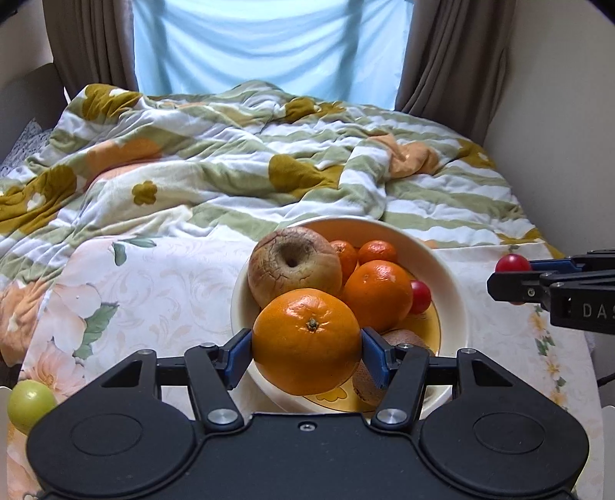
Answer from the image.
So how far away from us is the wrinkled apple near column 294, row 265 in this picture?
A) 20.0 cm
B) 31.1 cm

A) 20.0 cm

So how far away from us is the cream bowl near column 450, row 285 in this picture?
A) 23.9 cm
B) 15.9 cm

A) 23.9 cm

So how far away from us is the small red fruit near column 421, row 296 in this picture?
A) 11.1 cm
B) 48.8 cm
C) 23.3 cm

C) 23.3 cm

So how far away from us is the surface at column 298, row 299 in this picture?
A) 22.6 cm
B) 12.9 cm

B) 12.9 cm

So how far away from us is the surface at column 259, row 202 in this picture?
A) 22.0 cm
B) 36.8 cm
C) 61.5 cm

C) 61.5 cm

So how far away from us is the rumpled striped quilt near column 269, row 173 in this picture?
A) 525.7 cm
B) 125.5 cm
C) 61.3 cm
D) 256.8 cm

C) 61.3 cm

